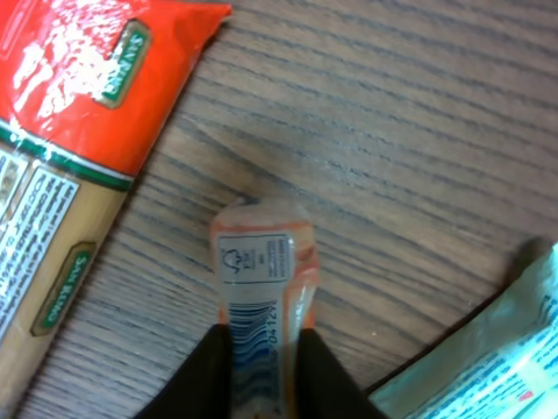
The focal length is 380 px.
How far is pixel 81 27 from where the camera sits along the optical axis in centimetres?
9.7

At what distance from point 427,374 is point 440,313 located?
23 millimetres

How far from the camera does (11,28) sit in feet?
0.305

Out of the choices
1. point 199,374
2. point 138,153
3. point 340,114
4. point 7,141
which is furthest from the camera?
point 340,114

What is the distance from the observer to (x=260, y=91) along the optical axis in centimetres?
13.5

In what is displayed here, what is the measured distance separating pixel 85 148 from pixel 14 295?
47mm

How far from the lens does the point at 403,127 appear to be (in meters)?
0.139

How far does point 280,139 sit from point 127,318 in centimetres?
8.6

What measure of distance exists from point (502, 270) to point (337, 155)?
77 mm

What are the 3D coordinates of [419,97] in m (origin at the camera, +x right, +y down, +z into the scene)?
(0.051, -0.041, 0.139)

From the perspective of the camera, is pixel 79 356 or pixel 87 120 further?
pixel 79 356

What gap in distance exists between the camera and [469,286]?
144mm

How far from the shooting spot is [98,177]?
0.108 metres

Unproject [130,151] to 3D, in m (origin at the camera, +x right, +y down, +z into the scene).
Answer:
(-0.045, -0.018, 0.113)

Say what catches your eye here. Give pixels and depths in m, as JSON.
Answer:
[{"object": "small orange-and-white sachet", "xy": [262, 268], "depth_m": 0.086}, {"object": "teal-and-white packet", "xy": [530, 348], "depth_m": 0.117}]

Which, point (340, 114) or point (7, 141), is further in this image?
point (340, 114)

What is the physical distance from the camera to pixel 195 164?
0.135 metres

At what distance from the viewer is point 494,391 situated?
118 millimetres
